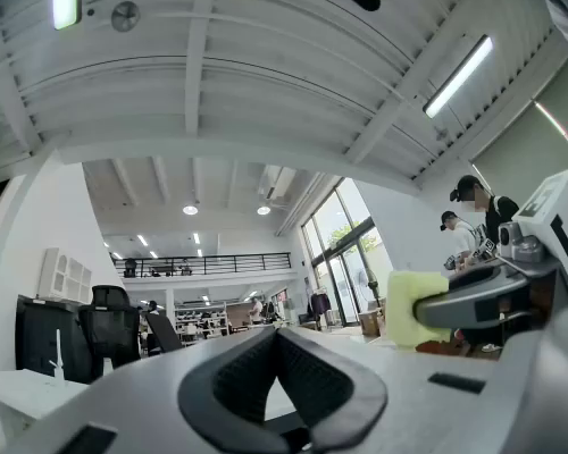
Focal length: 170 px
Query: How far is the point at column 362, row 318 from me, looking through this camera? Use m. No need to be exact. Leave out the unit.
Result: 3.5
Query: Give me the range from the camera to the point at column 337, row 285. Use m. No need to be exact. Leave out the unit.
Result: 5.5
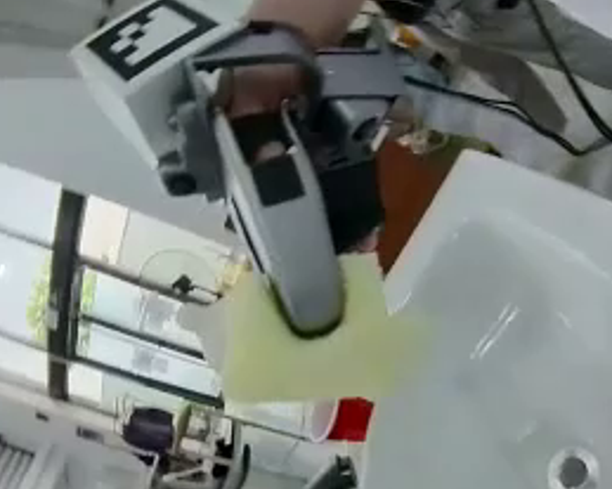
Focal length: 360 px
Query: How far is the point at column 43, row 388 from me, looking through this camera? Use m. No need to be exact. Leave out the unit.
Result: 4.6
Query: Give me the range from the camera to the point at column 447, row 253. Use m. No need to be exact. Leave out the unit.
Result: 0.4
